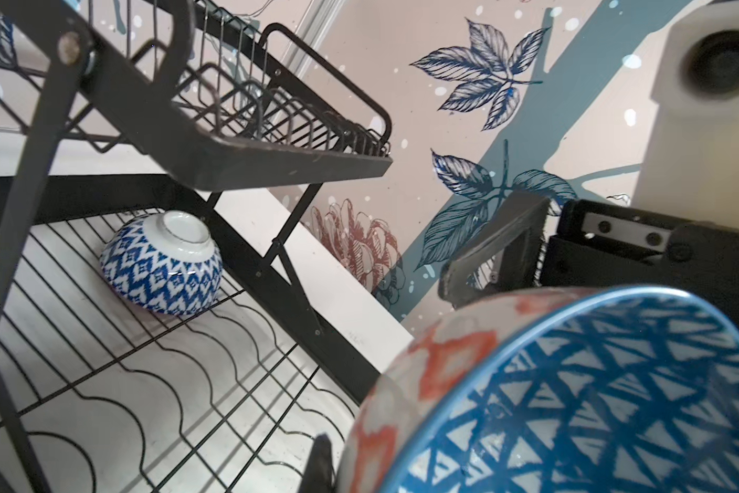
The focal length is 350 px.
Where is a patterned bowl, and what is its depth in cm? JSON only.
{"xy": [161, 264], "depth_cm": 32.2}
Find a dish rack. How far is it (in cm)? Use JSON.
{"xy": [144, 424], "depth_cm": 25.7}
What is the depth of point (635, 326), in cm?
9.4
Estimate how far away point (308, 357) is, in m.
0.415
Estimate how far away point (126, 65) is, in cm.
10.4
